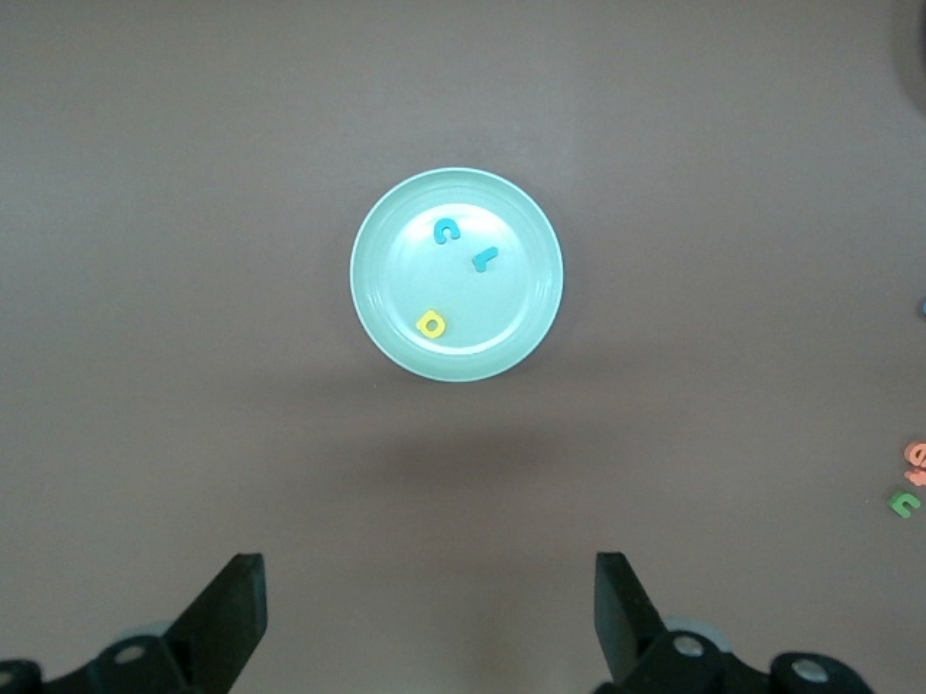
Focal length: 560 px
> Determine the axial distance between the fingertips and the green plate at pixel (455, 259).
384 millimeters from the fingertips.
